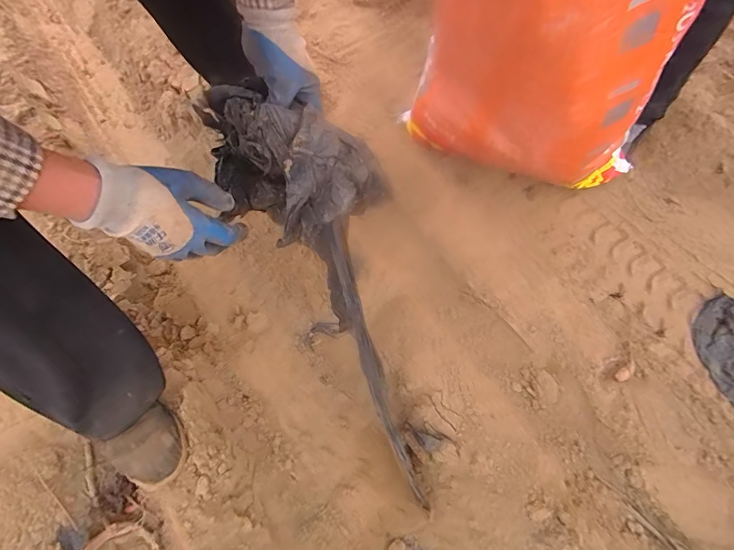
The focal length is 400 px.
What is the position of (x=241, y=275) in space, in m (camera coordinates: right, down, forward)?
(-0.275, 0.001, 0.872)

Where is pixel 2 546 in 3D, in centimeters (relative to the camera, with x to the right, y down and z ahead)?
(-49.8, 37.1, 54.4)

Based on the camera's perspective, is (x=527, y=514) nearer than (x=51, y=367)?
No

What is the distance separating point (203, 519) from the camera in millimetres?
549

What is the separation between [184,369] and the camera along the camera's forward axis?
70.4 centimetres

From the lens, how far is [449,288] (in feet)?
2.51

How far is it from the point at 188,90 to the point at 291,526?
0.96m

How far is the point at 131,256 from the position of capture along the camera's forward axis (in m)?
0.84

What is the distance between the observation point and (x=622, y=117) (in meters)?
0.65

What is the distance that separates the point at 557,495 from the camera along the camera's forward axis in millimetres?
582

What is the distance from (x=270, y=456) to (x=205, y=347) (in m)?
0.24

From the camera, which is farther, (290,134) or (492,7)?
(492,7)

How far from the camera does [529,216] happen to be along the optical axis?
2.935ft

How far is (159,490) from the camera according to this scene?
57.4 cm

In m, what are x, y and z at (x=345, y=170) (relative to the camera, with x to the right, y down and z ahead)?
(-0.026, -0.124, 0.475)

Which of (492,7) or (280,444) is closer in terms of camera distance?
(492,7)

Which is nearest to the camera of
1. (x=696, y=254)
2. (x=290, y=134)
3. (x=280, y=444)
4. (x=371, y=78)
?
(x=290, y=134)

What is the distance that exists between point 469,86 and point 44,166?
646 mm

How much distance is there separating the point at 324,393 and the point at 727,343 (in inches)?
30.21

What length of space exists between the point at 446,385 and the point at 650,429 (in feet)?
1.11

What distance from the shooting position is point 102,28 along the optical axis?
1.22 meters

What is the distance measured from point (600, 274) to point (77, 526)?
994 millimetres

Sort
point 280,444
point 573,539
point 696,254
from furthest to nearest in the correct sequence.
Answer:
1. point 696,254
2. point 280,444
3. point 573,539
